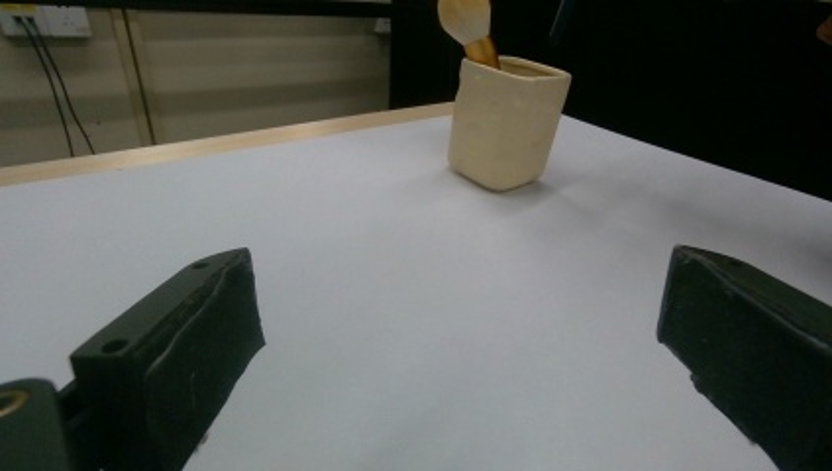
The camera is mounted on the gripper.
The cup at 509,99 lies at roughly 35.9 centimetres from the camera.
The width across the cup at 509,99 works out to 9.7 centimetres.
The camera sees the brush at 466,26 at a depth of 36.0 centimetres.
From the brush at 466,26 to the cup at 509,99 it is 7.2 centimetres.
